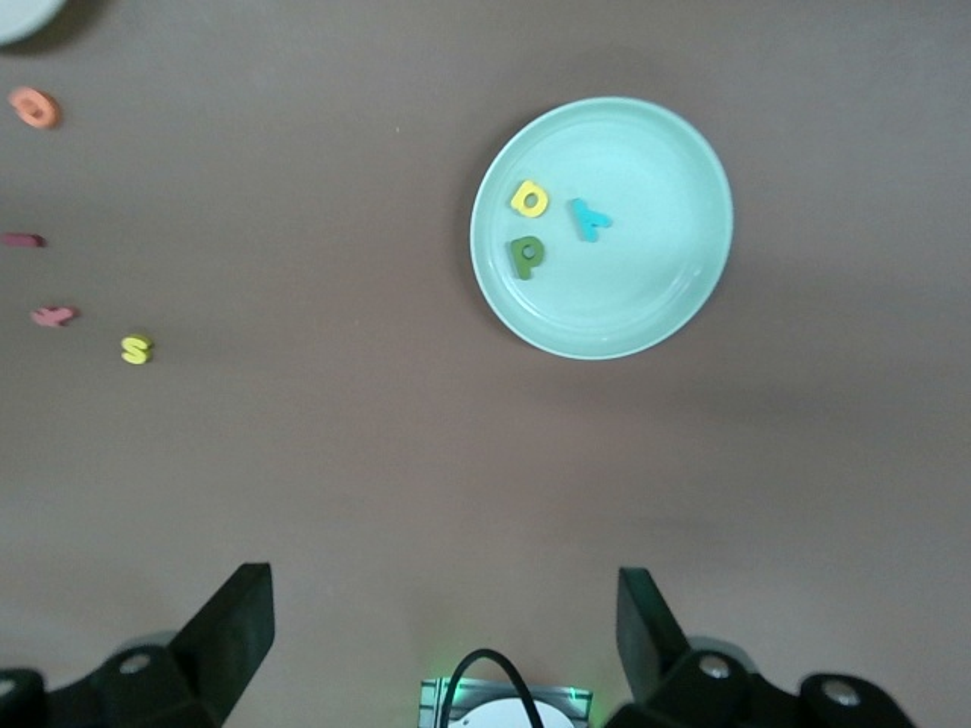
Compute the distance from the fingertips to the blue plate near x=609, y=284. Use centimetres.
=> roughly 35.9 cm
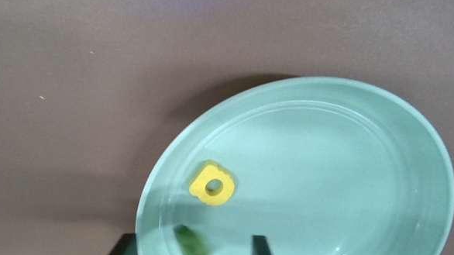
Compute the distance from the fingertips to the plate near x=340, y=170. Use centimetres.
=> roughly 10.5 cm
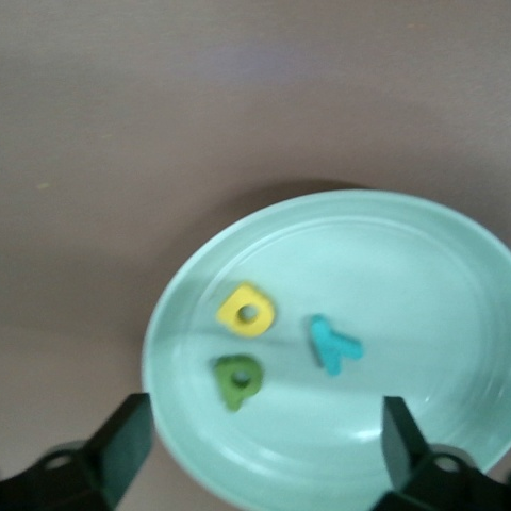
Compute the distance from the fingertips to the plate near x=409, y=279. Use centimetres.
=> roughly 9.2 cm
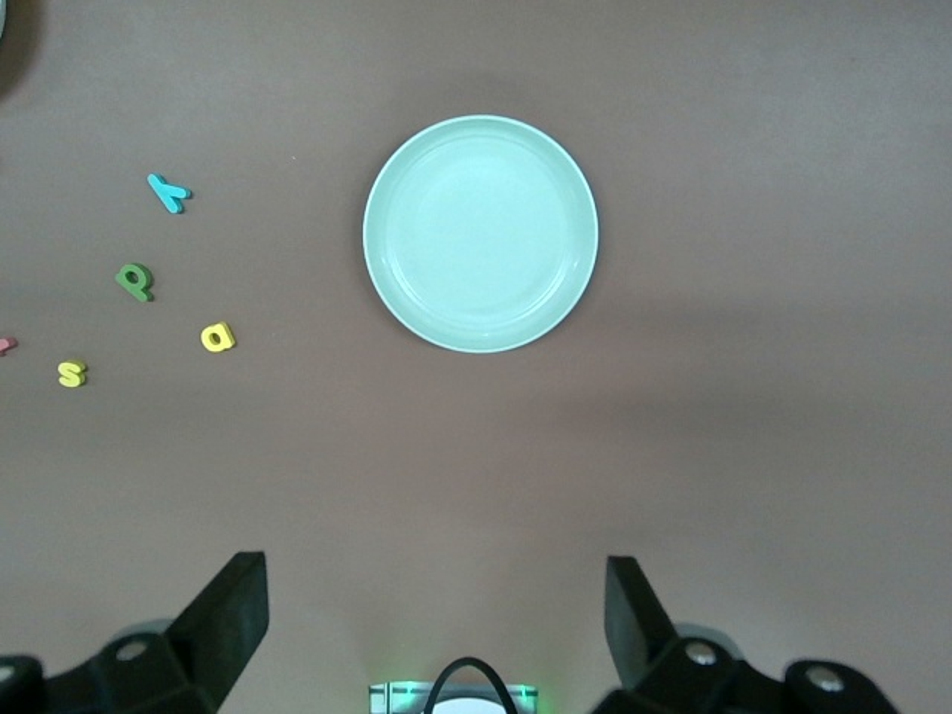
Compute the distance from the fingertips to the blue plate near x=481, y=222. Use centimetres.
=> roughly 38.3 cm
